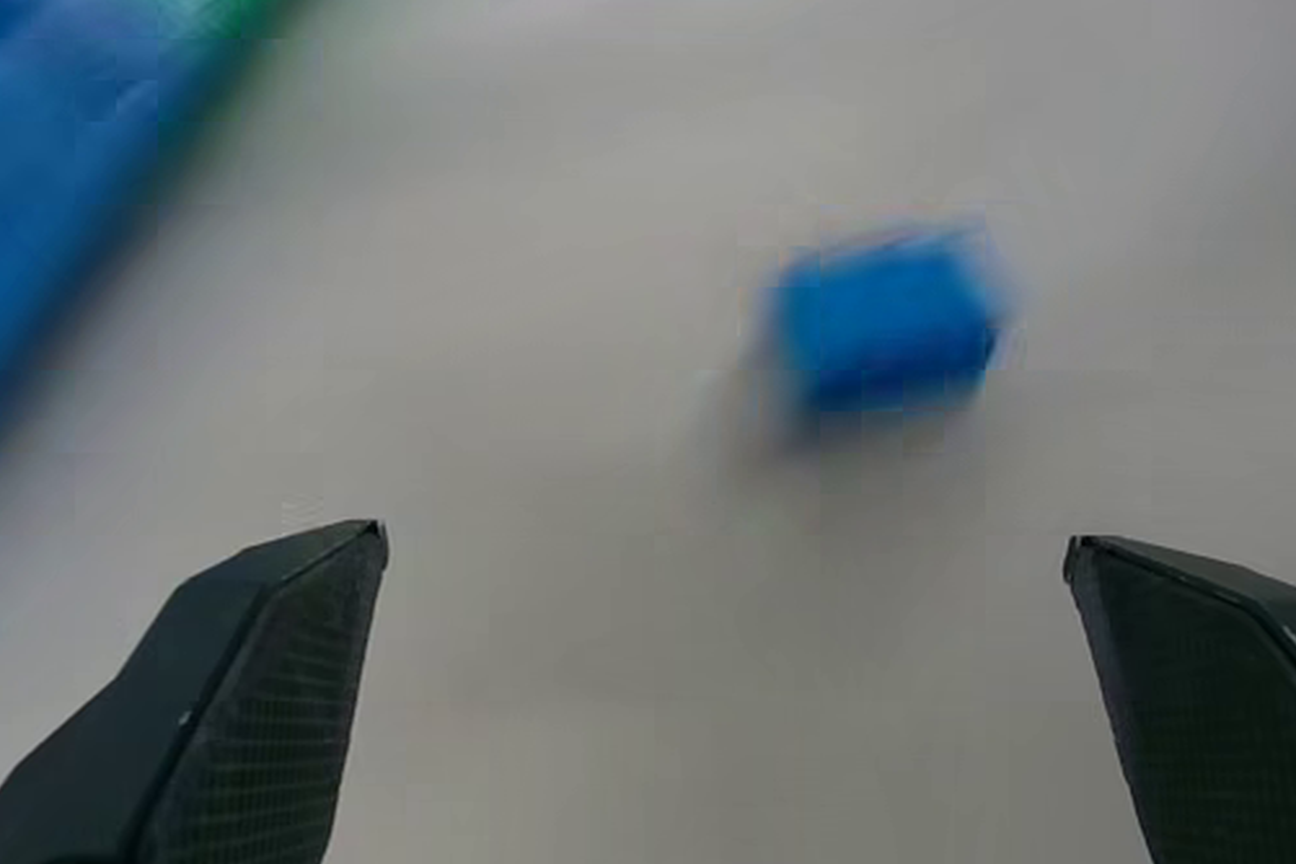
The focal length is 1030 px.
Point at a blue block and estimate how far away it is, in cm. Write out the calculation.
Pixel: (888, 324)
Edges: (780, 345), (996, 303)
Apparent span = sqrt((996 - 780)**2 + (345 - 303)**2) = 220 px
Physical span ~ 3.3 cm
Depth = focal length * physical span / apparent span = 1030 * 3.3 / 220 = 15.4 cm
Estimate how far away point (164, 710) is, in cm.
6.2
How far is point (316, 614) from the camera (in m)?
0.08
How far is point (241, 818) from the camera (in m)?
0.07
